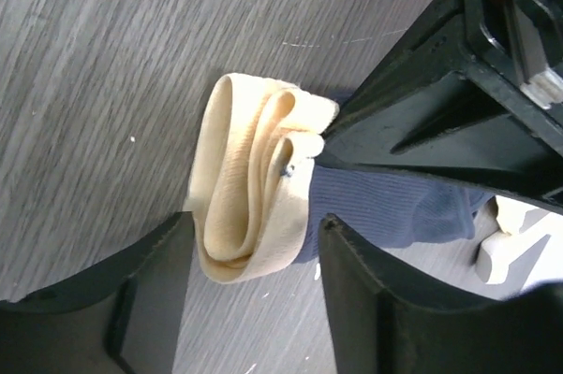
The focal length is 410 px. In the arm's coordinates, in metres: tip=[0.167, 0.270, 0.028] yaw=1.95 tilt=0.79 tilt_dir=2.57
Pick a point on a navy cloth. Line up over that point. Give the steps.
Navy cloth: at (401, 210)
Going straight down, the gripper lands at: (252, 220)
Gap right in the image ≈ 0.089 m
Gap up in the image ≈ -0.027 m (as if seen from straight overhead; perspective puts the point's pixel above the landing spot)
Image right, in the arm's axes = (cos(yaw), sin(yaw)) = (cos(1.95), sin(1.95)) = (-0.370, 0.929)
Image up, in the arm's axes = (-sin(yaw), cos(yaw)) = (-0.929, -0.370)
Move = gap right * image right + gap up * image up = 0.089 * (-0.370, 0.929) + (-0.027) * (-0.929, -0.370) = (-0.008, 0.093) m
New position = tip + move = (0.167, 0.270) + (-0.008, 0.093) = (0.159, 0.363) m
Length of the move = sqrt((-0.008)^2 + 0.093^2) = 0.093 m
Lined up before the move (within 0.02 m)? 0.093 >= 0.02, so no
